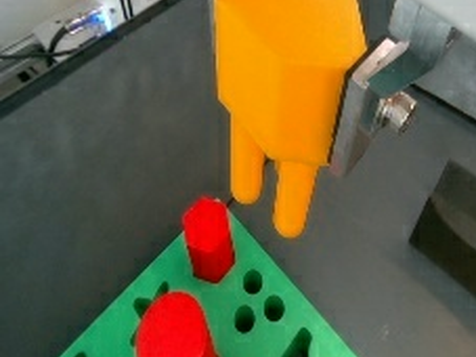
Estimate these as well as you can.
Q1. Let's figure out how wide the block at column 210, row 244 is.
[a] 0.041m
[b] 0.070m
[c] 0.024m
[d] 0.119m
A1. a

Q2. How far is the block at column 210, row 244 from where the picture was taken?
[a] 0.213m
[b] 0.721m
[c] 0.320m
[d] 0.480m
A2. c

